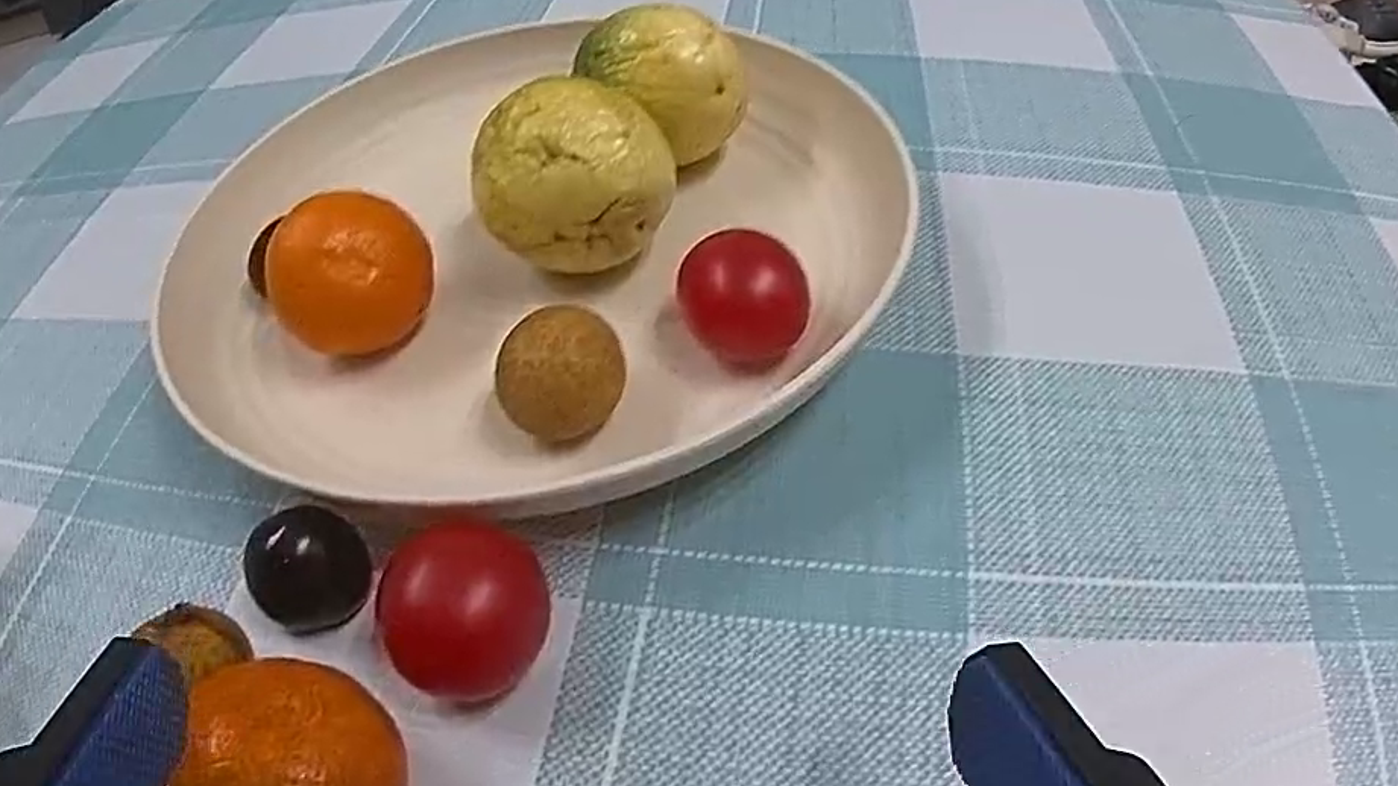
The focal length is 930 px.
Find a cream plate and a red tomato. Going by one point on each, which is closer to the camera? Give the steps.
Cream plate: pixel (403, 425), depth ≈ 21.4 cm
Red tomato: pixel (462, 604), depth ≈ 15.1 cm
Depths: 15.1 < 21.4
Closer: red tomato
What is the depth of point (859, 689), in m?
0.155
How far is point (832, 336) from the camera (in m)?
0.199
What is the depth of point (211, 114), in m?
0.367
